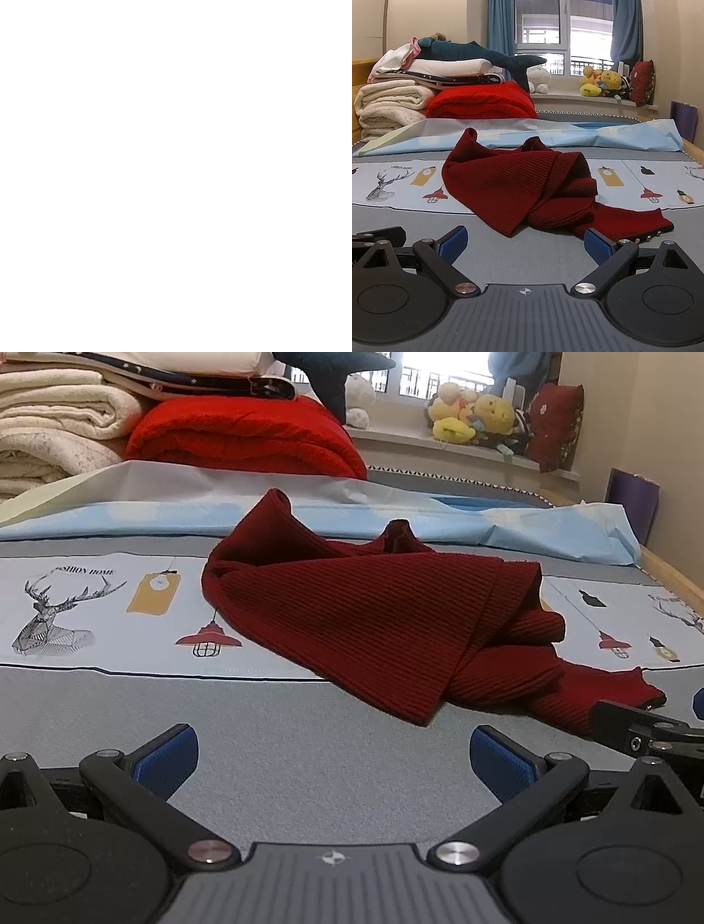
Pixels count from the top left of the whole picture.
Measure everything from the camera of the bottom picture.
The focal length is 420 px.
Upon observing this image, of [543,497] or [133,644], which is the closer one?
[133,644]

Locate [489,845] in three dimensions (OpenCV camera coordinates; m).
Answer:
(0.023, 0.035, 0.062)

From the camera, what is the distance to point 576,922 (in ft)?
0.136

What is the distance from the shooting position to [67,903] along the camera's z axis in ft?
0.131

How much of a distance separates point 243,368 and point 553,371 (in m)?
1.641

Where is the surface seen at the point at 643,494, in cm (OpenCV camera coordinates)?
(109.2, -52.2, 122.9)

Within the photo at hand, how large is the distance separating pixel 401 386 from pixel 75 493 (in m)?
1.917

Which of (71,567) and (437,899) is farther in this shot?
(71,567)

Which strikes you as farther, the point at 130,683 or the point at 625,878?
the point at 130,683

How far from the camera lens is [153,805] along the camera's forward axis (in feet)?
0.230

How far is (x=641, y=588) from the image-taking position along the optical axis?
2.758 feet

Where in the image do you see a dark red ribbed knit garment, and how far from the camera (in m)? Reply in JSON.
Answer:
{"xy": [376, 610], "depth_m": 0.462}

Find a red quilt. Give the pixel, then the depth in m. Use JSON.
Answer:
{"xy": [247, 435], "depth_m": 0.812}

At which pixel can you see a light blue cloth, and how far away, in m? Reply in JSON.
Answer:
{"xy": [122, 519], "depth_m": 0.733}

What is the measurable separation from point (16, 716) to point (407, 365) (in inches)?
94.10

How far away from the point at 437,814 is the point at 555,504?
1.484 m

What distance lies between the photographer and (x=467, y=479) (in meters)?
1.461

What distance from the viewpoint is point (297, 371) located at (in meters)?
0.985

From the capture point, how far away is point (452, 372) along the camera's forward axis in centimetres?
199.9

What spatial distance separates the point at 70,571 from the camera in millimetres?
573

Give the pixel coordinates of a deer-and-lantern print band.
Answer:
(54,610)
